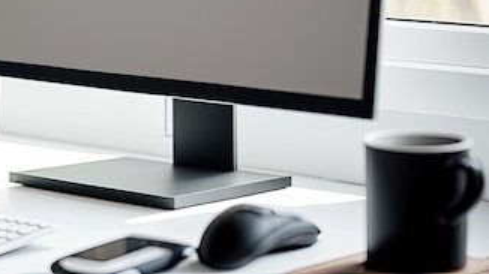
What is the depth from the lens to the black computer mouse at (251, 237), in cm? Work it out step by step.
Opposite edges: (198, 259), (315, 224)
Real size parallel to the image plane ~ 10.3 cm
Size in the image = sqrt((315 - 198)**2 + (259 - 224)**2) = 122 px
Focal length ~ 2170 px
Distance = focal length * real size / size in the image = 2170 * 10.3 / 122 = 183.2 cm
